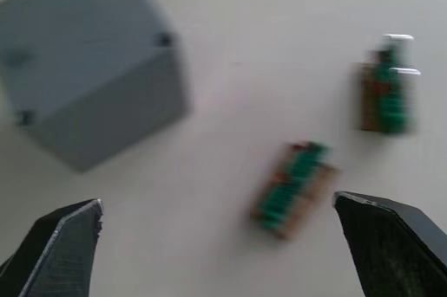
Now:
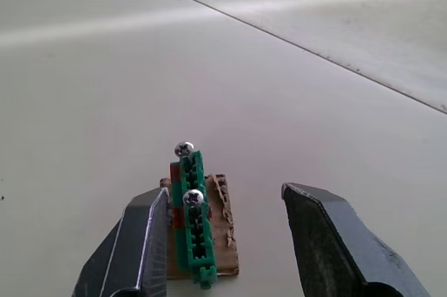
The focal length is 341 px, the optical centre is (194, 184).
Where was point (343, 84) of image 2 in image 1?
out of view
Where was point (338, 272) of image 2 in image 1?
on the gripper
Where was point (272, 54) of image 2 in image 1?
out of view
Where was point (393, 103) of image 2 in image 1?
out of view
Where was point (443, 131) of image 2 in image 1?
out of view
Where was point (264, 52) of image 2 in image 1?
out of view
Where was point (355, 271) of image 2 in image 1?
on the gripper
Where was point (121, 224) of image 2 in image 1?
on the gripper
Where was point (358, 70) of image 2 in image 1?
out of view
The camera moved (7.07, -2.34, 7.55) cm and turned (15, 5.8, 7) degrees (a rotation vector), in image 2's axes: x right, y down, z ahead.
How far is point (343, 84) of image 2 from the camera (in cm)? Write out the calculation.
Same point in image 1: out of view, so can't triangulate
Depth by eye ≈ 15.1 cm
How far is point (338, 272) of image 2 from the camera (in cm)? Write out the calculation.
Same point in image 1: it moves with the camera, so can't triangulate
Depth by eye ≈ 6.5 cm
